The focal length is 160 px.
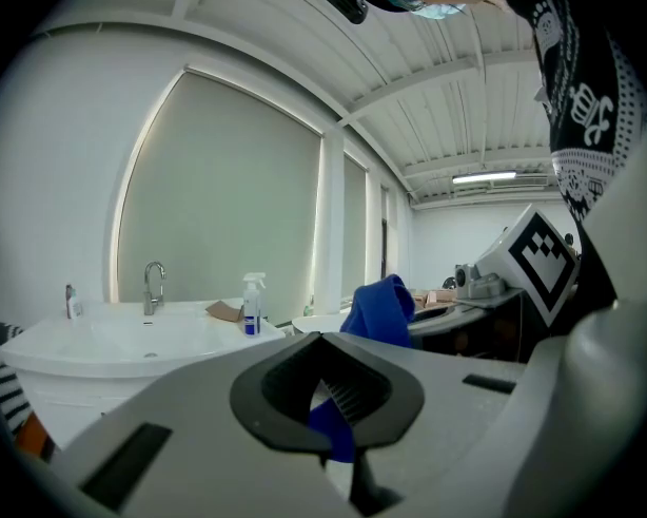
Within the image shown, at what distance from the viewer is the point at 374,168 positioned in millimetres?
2468

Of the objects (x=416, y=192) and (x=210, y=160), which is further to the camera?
(x=416, y=192)

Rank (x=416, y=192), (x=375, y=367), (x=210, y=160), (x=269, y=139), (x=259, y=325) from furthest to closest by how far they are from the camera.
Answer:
1. (x=416, y=192)
2. (x=269, y=139)
3. (x=210, y=160)
4. (x=259, y=325)
5. (x=375, y=367)

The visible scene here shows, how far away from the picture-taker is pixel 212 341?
1.468 feet

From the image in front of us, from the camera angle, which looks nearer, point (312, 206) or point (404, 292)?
point (404, 292)

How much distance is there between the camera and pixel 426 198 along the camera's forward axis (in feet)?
12.391

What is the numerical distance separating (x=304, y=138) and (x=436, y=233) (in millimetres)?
3851

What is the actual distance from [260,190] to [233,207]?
28.6 cm

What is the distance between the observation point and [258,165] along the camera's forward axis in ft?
3.829

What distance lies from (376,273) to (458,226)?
2877 mm

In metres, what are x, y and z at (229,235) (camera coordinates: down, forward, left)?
(-0.167, 1.037, 0.683)

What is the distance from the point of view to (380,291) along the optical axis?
3.66 inches

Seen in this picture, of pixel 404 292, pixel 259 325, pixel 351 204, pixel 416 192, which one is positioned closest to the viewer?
pixel 404 292

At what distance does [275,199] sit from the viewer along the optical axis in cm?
131.5

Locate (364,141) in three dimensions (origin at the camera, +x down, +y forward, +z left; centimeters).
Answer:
(-182.9, 209.5, -64.3)

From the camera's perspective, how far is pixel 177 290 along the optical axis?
30.63 inches

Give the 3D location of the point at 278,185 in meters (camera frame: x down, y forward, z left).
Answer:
(-0.674, 1.330, 0.407)

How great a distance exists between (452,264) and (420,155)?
8.693ft

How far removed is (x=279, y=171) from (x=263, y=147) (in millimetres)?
266

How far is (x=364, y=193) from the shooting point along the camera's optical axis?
2426 millimetres

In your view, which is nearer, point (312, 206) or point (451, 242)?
point (312, 206)

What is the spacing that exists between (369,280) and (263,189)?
1989 mm

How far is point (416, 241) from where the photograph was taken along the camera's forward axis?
3.897 meters
